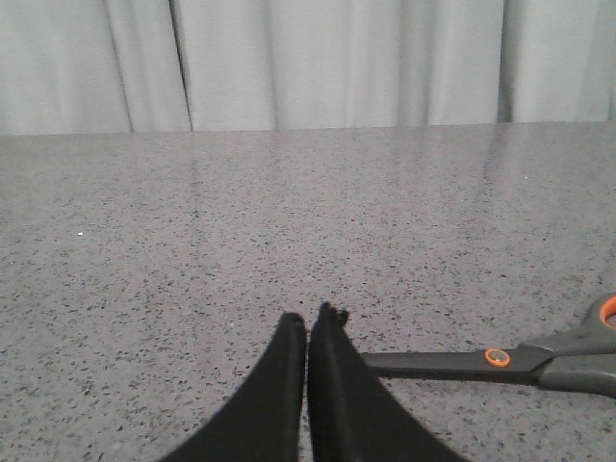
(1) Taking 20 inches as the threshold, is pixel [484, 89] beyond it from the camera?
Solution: Yes.
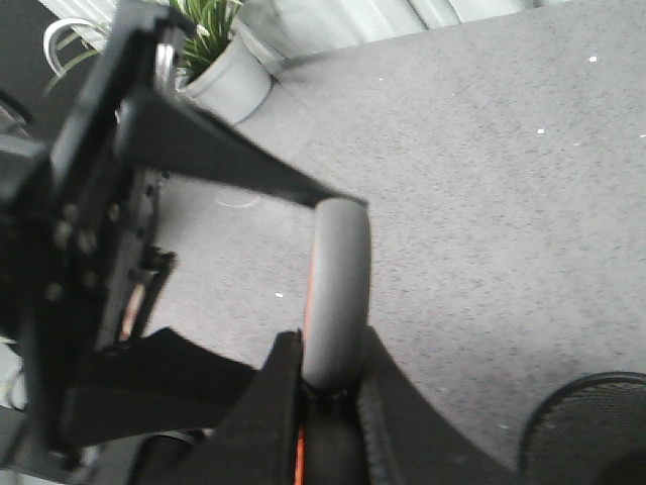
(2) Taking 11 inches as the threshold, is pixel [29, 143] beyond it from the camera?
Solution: No.
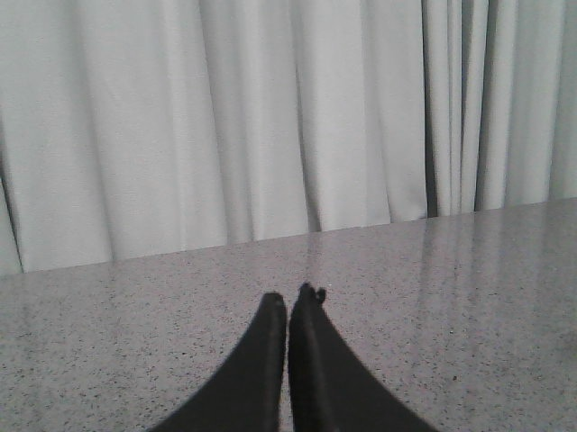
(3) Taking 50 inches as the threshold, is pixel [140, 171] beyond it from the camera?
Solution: No.
